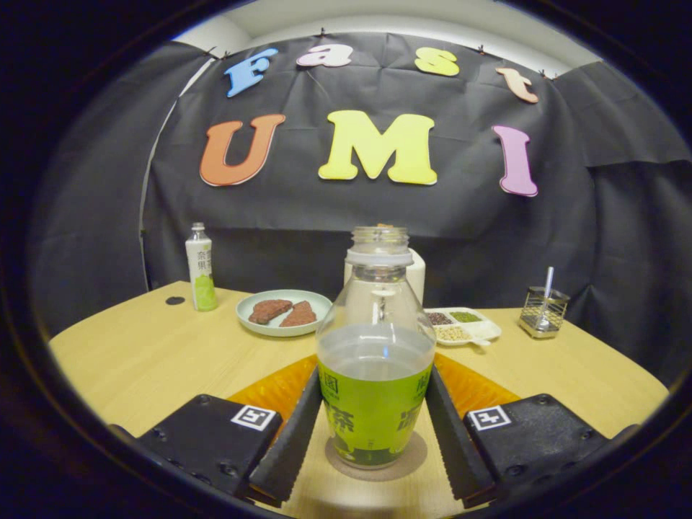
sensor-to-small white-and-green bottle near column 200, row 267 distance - 16.7 inches
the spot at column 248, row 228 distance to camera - 25.2 inches
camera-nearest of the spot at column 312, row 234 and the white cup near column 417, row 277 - the white cup near column 417, row 277
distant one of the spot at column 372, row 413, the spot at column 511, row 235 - the spot at column 511, row 235
